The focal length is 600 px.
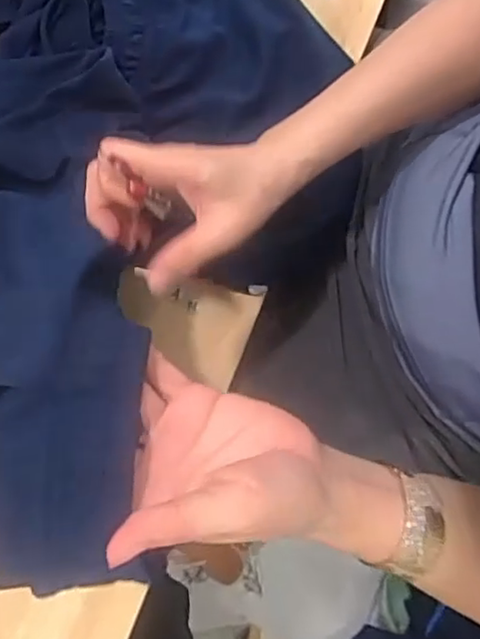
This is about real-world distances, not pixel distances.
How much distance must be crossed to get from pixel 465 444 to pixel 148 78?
14.23 inches

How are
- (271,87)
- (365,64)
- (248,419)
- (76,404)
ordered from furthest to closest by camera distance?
(271,87)
(365,64)
(248,419)
(76,404)

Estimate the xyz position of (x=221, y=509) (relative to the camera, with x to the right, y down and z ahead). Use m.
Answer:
(-0.008, 0.076, 0.264)

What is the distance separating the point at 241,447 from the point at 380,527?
0.075 metres

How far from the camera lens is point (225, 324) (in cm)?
49.8

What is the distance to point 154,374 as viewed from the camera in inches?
12.88

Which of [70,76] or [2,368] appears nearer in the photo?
[2,368]

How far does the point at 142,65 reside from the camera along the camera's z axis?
0.446 meters

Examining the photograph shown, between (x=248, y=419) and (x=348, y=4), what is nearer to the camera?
(x=248, y=419)

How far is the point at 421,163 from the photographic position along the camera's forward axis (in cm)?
42.4

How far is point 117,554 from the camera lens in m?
0.245

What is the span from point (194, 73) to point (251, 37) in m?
0.059

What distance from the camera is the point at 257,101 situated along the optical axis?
0.461 metres

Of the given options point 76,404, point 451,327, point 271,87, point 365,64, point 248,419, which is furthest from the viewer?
point 271,87

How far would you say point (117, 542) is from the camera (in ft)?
0.811

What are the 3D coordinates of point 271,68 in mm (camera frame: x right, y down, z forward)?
(26, -204, 467)

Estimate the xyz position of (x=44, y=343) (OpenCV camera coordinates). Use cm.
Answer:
(-9.7, 1.1, 29.5)

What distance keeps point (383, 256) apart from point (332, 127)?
116mm

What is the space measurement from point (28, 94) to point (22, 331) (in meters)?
0.253

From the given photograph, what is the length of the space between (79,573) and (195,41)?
0.375 m

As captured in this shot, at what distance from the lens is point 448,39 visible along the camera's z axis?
35.8 cm

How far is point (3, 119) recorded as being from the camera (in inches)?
18.10

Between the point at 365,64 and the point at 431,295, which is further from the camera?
the point at 431,295
